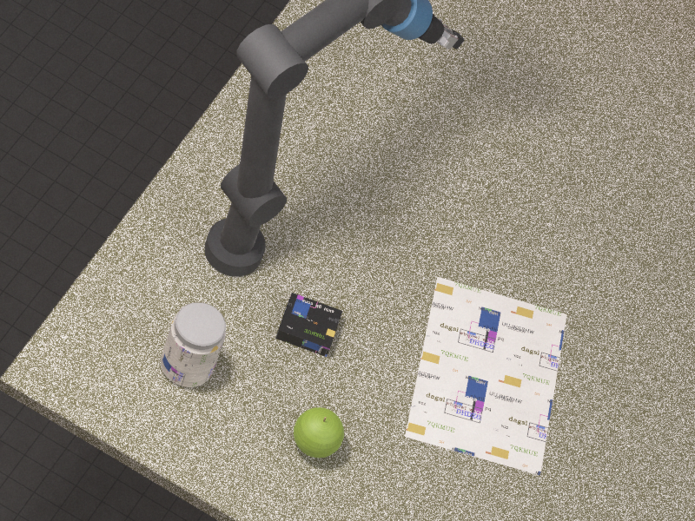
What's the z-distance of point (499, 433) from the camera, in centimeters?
Somewhere near 389cm.
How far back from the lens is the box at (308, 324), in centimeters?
Roughly 389cm from the viewpoint.
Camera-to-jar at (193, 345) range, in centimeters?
372cm from the camera.
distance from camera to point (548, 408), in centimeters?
Point (548, 408) sits about 394cm away.
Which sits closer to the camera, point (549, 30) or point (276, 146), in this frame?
Point (276, 146), I think.
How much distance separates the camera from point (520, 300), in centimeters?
Estimated at 404cm.
